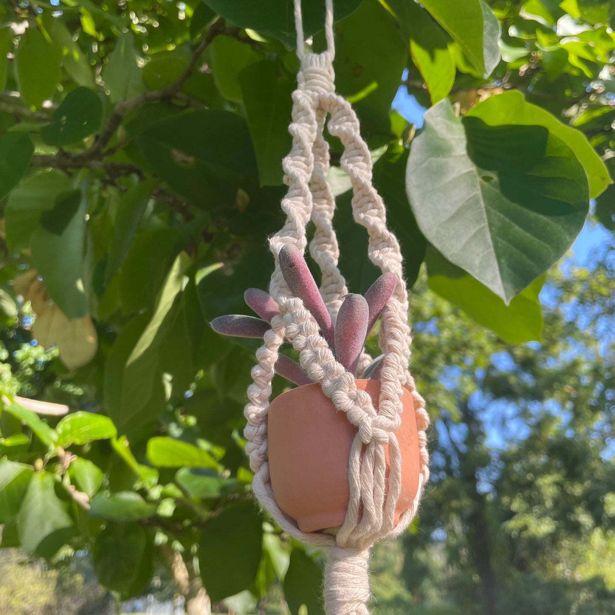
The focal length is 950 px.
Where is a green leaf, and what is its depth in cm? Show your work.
Location: (495, 197)
Edges: (419, 135), (563, 253)
Size in pixels = sqrt((563 - 419)^2 + (253 - 135)^2) = 186 px
Real size: about 8.8 cm
Distance from the camera = focal length * real size / size in pixels = 950 * 8.8 / 186 = 44.9 cm
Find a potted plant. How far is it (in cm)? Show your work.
Location: (312, 411)
Edges: (297, 249), (334, 532)
Size in pixels = sqrt((334 - 297)^2 + (532 - 249)^2) = 285 px
Real size: about 10.1 cm
Distance from the camera = focal length * real size / size in pixels = 950 * 10.1 / 285 = 33.7 cm
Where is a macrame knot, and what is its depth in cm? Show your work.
Location: (316, 73)
Edges: (316, 53), (318, 93)
Size in pixels = sqrt((318 - 316)^2 + (93 - 53)^2) = 40 px
Real size: about 1.7 cm
Distance from the camera = focal length * real size / size in pixels = 950 * 1.7 / 40 = 40.4 cm
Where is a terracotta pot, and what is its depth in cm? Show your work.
Location: (327, 455)
Edges: (269, 460), (417, 446)
Size in pixels = sqrt((417 - 269)^2 + (460 - 446)^2) = 149 px
Real size: about 5.2 cm
Distance from the camera = focal length * real size / size in pixels = 950 * 5.2 / 149 = 33.2 cm
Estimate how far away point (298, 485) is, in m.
0.328
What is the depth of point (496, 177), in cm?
45.9
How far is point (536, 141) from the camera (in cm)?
47.0
